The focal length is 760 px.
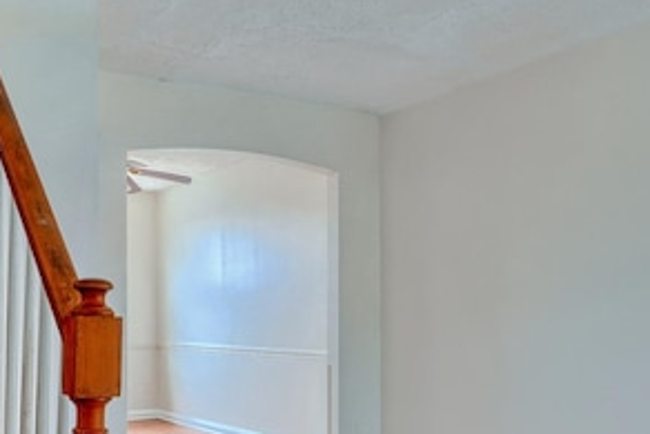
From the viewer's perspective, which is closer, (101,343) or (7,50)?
(101,343)

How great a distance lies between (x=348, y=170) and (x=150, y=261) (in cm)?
388

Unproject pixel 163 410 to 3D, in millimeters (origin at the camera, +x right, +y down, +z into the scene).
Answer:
(-1774, 2128, 8074)

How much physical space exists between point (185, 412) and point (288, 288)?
2.18m

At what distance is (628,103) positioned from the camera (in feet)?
13.1

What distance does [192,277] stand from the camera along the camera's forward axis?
7.78m

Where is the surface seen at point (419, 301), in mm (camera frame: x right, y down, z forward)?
(608, 565, 5018)

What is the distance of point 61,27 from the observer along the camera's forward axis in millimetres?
3391

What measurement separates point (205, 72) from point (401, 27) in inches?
48.4

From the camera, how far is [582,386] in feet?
13.2

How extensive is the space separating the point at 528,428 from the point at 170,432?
13.3ft

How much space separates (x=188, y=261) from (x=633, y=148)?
195 inches

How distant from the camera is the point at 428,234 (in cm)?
500

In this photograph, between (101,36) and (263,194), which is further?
(263,194)

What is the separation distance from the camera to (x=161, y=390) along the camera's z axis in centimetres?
813

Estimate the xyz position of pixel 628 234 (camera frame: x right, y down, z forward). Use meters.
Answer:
(1.49, 0.10, 3.91)

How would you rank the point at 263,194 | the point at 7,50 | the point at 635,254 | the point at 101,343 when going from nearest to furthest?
the point at 101,343, the point at 7,50, the point at 635,254, the point at 263,194

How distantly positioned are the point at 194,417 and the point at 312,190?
2.87 m

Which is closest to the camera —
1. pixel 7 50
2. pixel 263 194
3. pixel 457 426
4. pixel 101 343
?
pixel 101 343

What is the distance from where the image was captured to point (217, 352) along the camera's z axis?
7.28 m

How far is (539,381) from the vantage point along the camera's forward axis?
13.8 feet

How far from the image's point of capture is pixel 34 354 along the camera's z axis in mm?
1429
